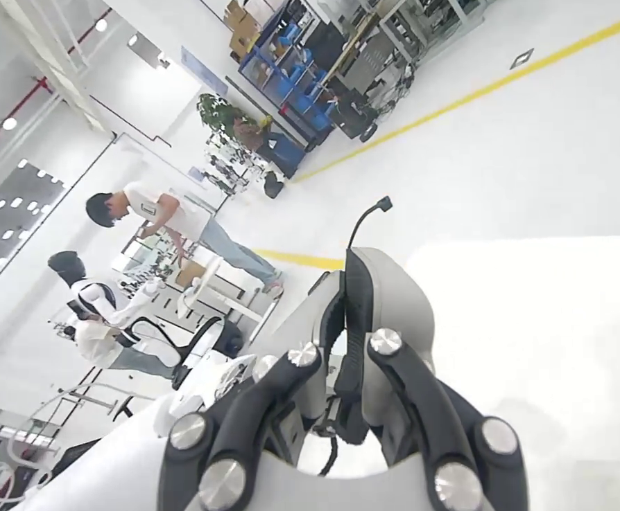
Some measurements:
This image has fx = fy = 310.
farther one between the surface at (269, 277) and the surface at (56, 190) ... The surface at (56, 190).
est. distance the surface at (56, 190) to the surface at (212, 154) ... 2.44 meters.
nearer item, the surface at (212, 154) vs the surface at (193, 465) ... The surface at (193, 465).
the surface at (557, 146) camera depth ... 1.33 meters.
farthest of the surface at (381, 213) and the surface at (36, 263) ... The surface at (36, 263).
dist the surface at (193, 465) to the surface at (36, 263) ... 6.38 meters.
